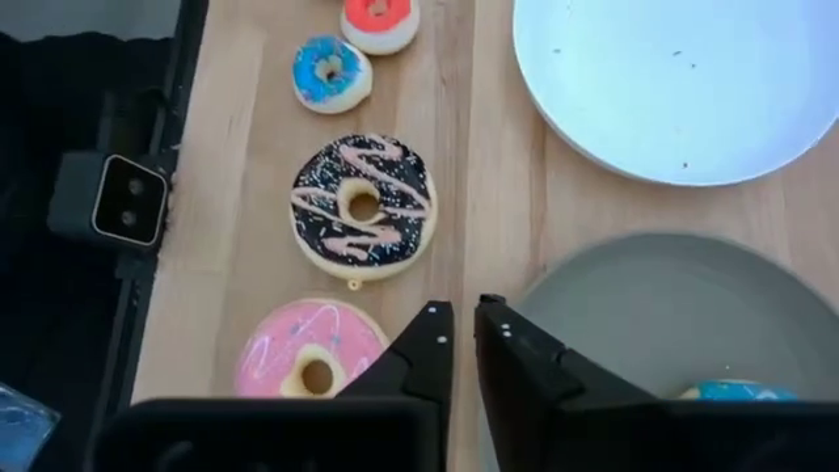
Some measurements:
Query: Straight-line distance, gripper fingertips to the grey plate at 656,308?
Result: roughly 17.0 cm
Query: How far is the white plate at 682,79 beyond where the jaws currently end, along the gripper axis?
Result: roughly 18.6 cm
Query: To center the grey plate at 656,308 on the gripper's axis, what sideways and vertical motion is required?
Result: 11.7 cm right, 6.1 cm down
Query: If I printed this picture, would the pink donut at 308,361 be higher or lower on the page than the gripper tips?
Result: lower
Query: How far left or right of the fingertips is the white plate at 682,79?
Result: 15.2 cm right
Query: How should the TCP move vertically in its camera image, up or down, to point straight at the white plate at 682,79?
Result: up
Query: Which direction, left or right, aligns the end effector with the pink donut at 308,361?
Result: left
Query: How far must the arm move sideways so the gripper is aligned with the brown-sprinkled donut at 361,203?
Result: 4.5 cm left
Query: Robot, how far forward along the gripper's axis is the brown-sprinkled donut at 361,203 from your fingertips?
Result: roughly 13.8 cm
